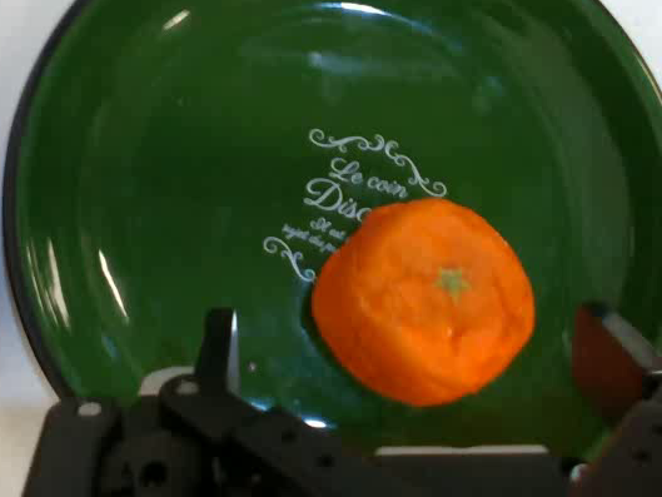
Which one is farther, camera-wise: the dark green plate at (x=174, y=147) or the orange at (x=423, y=301)?
Answer: the dark green plate
How wide is the orange at (x=423, y=301) from the gripper's point of view? Use inches.
Answer: 2.4 inches
how far apart the dark green plate at (x=174, y=147) and the orange at (x=423, y=301)
Use inches.
Answer: 4.1 inches
